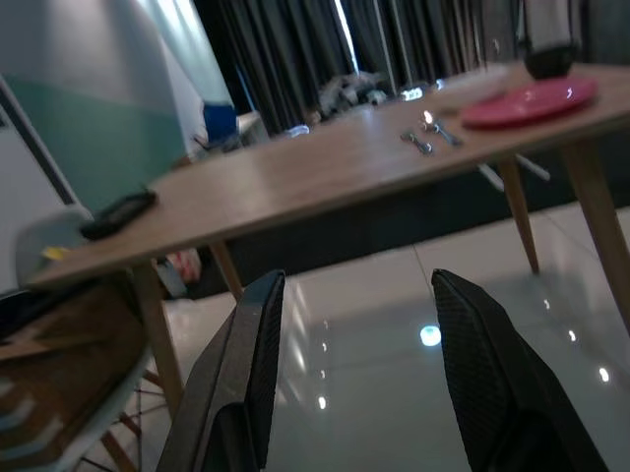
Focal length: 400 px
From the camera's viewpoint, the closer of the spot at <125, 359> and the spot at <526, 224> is the spot at <125, 359>.
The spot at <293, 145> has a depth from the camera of 95.9 cm.
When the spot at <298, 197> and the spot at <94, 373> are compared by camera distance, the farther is the spot at <94, 373>.
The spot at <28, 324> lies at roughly 78.8 cm from the camera.
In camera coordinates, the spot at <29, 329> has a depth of 77.6 cm.
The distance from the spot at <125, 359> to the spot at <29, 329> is 20.1 cm.
